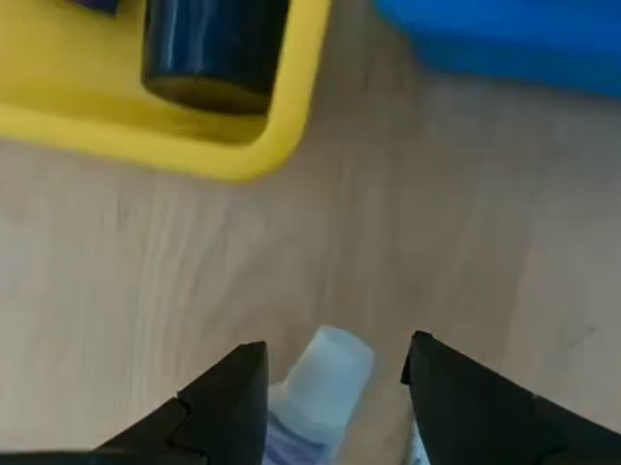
Query: How much space is there between your fingertips and the white cap (inches)?
Result: approx. 0.3 in
